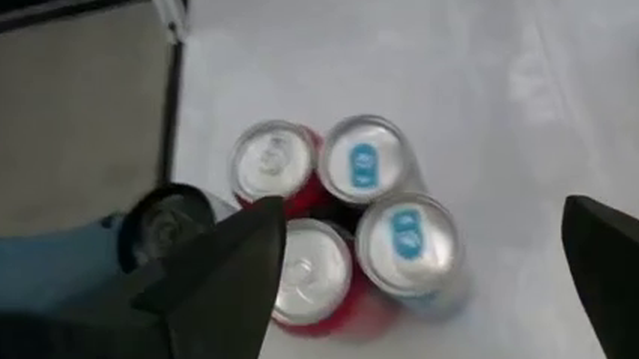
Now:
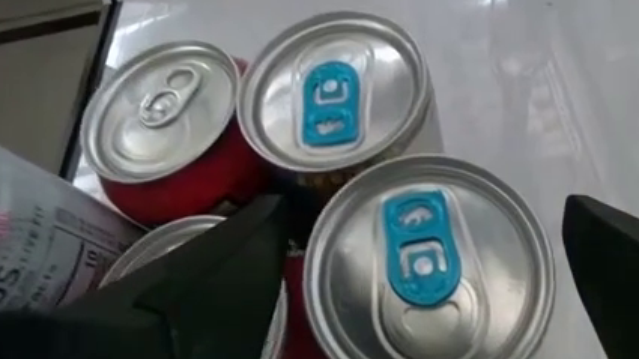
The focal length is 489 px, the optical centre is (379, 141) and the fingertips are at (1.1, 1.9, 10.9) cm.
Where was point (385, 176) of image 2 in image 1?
[391, 203]
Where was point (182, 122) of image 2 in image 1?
[285, 171]
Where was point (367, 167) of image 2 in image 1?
[383, 197]
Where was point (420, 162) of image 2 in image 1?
[407, 195]
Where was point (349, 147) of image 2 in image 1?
[374, 188]
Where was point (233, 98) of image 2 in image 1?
[312, 159]
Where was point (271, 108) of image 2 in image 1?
[333, 166]
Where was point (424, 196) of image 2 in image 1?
[409, 210]
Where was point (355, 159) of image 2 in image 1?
[377, 194]
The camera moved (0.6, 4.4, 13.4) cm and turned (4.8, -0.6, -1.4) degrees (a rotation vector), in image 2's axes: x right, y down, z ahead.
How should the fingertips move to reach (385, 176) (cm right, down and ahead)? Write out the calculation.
In image 1: (391, 203)
Lens distortion: small
With the camera's turn undone = (391, 203) rotated by (-4.8, 0.6, 1.4) degrees = (394, 246)
Parallax in y = 246 - 176 = 70 px
Pixels from centre = 246 - 141 = 105 px
Depth = (focal length * move down - pixels from centre * move ahead) / parallax = (489 * 4.4 - 105 * 13.4) / 70 = (2151.6 - 1407) / 70 = 744.6 / 70 = 10.6 cm
Right of the camera = (x - centre x) * depth / focal length = (385 - 379) * 10.6 / 489 = 0.1 cm
Down from the camera = (y - centre y) * depth / focal length = (176 - 141) * 10.6 / 489 = 0.8 cm
Offset = (right, down, depth) - fingertips = (0.1, 0.8, 10.6) - (1.1, 1.9, 10.9) = (-1.0, -1.1, -0.3) cm
Between the fingers? maybe
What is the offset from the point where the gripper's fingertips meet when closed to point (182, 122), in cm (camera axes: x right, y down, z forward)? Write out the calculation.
In image 1: (285, 171)
Lens distortion: small
With the camera's turn undone = (285, 171) rotated by (-4.8, 0.6, 1.4) degrees = (288, 210)
Parallax in x = 288 - 182 = 106 px
Pixels from centre = 288 - 379 = -91 px
Depth = (focal length * move right - pixels from centre * move ahead) / parallax = (489 * 0.6 - (-91) * 13.4) / 106 = (293.4 - (-1219.4)) / 106 = 1512.8 / 106 = 14.3 cm
Right of the camera = (x - centre x) * depth / focal length = (182 - 379) * 14.3 / 489 = -5.8 cm
Down from the camera = (y - centre y) * depth / focal length = (122 - 141) * 14.3 / 489 = -0.6 cm
Offset = (right, down, depth) - fingertips = (-5.8, -0.6, 14.3) - (1.1, 1.9, 10.9) = (-6.9, -2.5, 3.4) cm
Between the fingers? no
